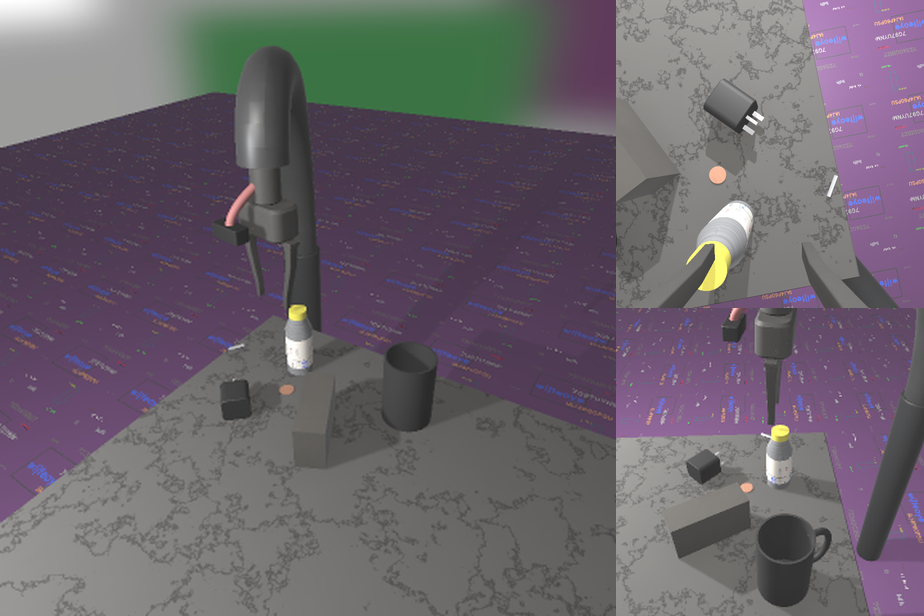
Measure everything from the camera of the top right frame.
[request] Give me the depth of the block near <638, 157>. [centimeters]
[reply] 20 cm.
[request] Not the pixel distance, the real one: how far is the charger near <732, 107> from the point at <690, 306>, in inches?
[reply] 11 in.
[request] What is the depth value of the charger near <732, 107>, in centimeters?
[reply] 22 cm.
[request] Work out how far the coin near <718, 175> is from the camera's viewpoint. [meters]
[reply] 0.26 m.
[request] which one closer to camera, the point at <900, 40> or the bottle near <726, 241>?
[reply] The bottle near <726, 241>.
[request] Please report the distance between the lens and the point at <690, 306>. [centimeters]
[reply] 26 cm.
